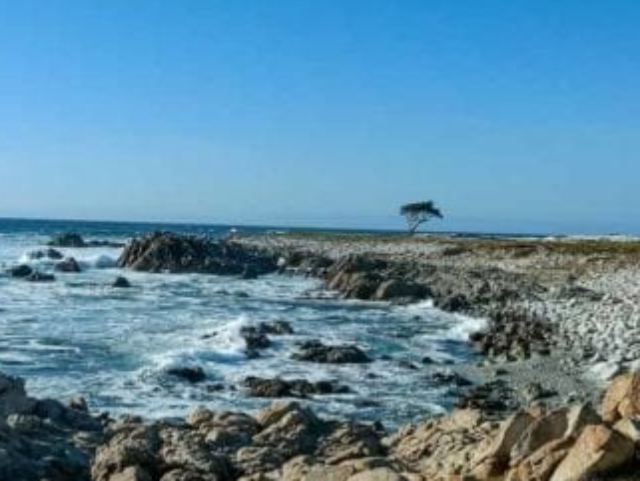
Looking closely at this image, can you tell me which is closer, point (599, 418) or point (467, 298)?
point (599, 418)

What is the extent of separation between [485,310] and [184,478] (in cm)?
2889

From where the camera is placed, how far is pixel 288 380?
79.4ft

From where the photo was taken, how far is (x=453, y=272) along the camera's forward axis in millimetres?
60902

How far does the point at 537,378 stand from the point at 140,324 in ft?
56.6

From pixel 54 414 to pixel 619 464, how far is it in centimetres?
1154

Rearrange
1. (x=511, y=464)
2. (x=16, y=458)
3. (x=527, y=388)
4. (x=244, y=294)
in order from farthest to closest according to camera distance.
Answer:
(x=244, y=294) → (x=527, y=388) → (x=16, y=458) → (x=511, y=464)

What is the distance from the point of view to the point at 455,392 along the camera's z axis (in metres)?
23.1

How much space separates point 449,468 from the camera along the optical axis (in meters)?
12.5

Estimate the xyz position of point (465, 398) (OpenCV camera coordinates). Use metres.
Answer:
(3.55, 3.89, 21.96)

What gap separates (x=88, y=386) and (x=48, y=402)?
4927mm

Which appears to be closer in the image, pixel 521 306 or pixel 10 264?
pixel 521 306

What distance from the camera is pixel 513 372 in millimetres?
25773

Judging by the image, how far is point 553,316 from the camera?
35997mm

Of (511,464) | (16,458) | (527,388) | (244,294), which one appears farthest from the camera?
(244,294)

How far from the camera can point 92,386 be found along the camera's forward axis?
22949mm

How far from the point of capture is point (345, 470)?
36.3 feet

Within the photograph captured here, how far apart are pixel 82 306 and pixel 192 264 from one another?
29.8m

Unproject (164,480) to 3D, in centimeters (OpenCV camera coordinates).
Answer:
(-233, 359, 1292)

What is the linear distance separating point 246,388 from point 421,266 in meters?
44.2

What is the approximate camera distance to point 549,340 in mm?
30291

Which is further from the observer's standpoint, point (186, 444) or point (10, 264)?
point (10, 264)

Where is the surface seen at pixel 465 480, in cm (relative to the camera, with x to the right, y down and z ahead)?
(159, 264, 980)
